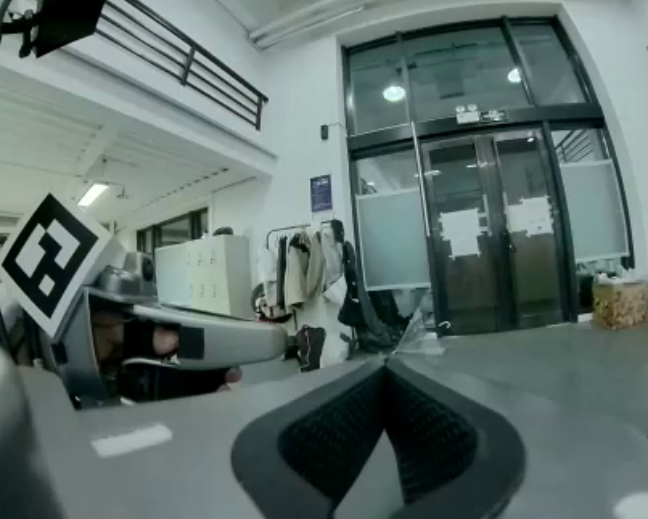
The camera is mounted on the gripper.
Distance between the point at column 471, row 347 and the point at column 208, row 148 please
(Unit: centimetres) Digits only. 339.9
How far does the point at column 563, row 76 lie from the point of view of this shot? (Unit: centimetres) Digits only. 158.0
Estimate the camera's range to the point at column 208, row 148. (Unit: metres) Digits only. 2.456
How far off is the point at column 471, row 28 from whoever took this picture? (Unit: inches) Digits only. 84.0
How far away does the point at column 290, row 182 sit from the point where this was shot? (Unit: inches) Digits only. 121.7
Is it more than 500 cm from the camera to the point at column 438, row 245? no
